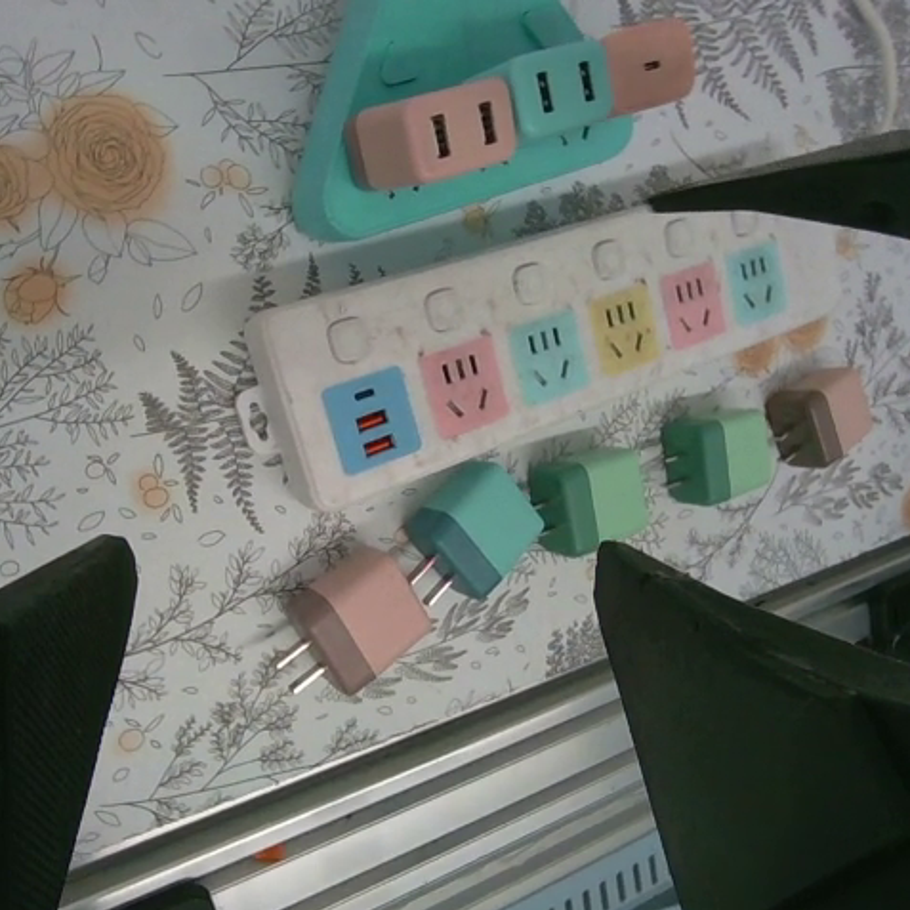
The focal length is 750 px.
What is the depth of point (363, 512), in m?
0.32
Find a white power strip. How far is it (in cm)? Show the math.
Location: (403, 376)
Endpoints: (525, 243), (574, 414)
Size in the image = √((574 - 525)² + (414 - 243)²) = 178 px
Physical size ≈ 7.4 cm
Depth = focal length · physical size / size in the image = 750 · 7.4 / 178 = 31.2 cm
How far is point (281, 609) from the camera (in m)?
0.31
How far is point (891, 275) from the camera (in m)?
0.44
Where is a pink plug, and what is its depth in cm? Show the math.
Location: (441, 134)
Endpoints: (423, 96), (443, 177)
Size in the image = √((443 - 423)² + (177 - 96)²) = 83 px
Physical size ≈ 2.4 cm
Depth = focal length · physical size / size in the image = 750 · 2.4 / 83 = 21.7 cm
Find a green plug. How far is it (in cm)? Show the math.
Location: (716, 456)
Endpoints: (666, 466), (772, 449)
Size in the image = √((772 - 666)² + (466 - 449)²) = 107 px
Physical size ≈ 5.3 cm
Depth = focal length · physical size / size in the image = 750 · 5.3 / 107 = 37.1 cm
